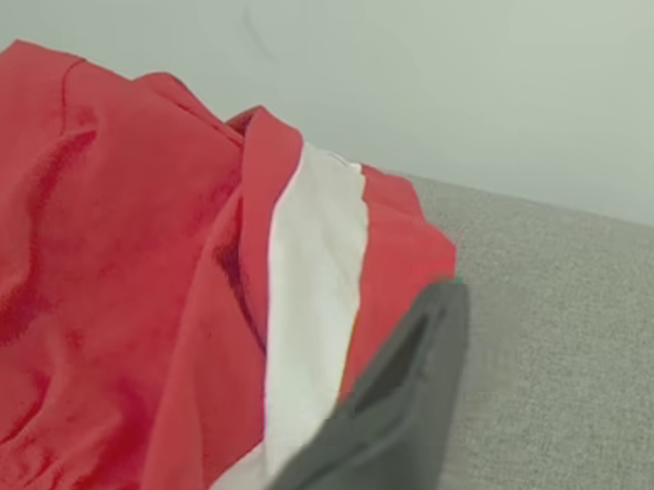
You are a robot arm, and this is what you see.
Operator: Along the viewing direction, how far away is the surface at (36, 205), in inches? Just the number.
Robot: 11.4
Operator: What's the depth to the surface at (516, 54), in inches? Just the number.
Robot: 23.5
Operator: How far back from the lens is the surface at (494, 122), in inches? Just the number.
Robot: 24.5
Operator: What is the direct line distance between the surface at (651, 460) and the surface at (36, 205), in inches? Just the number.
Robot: 8.4
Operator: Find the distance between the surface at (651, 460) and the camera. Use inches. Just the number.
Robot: 10.8
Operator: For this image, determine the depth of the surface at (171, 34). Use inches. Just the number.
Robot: 27.2
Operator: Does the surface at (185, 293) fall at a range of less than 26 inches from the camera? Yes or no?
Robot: yes
